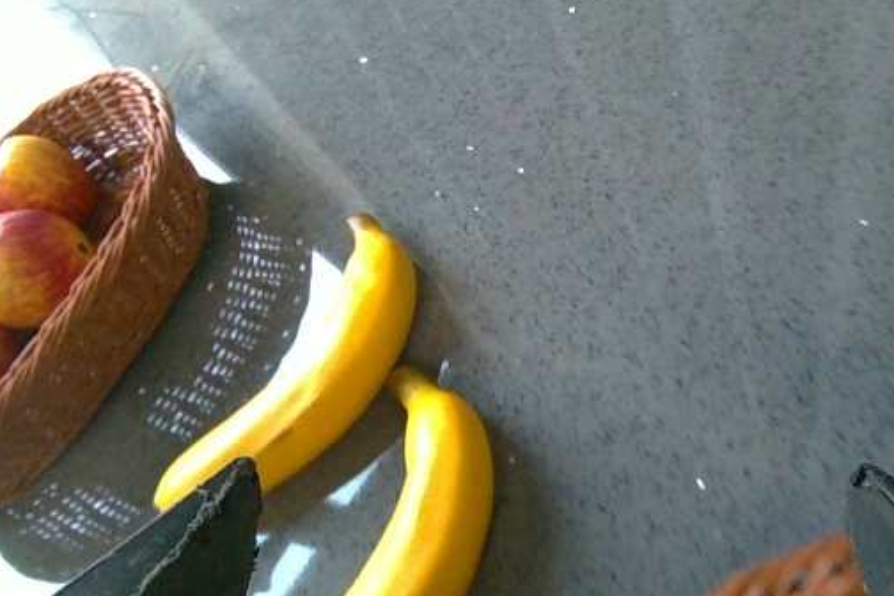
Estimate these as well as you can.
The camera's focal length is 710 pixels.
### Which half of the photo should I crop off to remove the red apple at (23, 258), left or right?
left

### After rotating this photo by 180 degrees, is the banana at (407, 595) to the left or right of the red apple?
left

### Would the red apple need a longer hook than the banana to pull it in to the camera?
yes

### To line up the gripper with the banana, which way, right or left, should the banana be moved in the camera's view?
right

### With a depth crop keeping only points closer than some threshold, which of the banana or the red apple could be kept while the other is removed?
the banana

